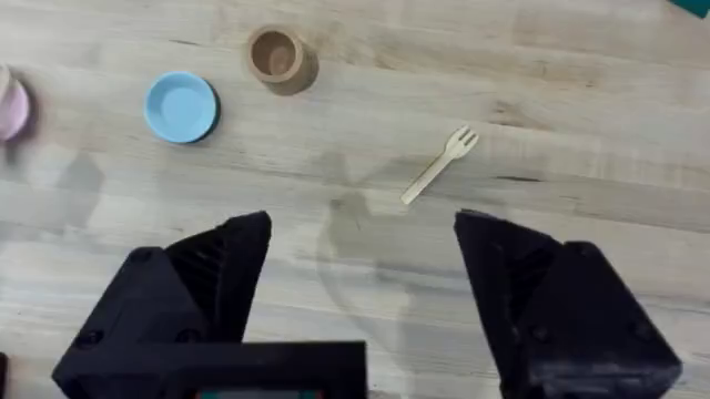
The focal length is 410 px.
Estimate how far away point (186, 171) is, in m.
0.459
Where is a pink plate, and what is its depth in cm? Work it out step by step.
Location: (16, 101)
Opposite edges: (14, 80), (14, 135)
Apparent size = 135 − 80 = 55 px
Physical size ≈ 6.2 cm
Depth = focal length × physical size ÷ apparent size = 410 × 6.2 ÷ 55 = 46.2 cm
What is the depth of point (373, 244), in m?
0.462
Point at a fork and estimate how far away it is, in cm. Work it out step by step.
Location: (462, 142)
Opposite edges: (402, 201), (471, 132)
Apparent size = √((471 − 402)² + (201 − 132)²) = 98 px
Physical size ≈ 10.9 cm
Depth = focal length × physical size ÷ apparent size = 410 × 10.9 ÷ 98 = 45.6 cm
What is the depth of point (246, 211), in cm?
46.0
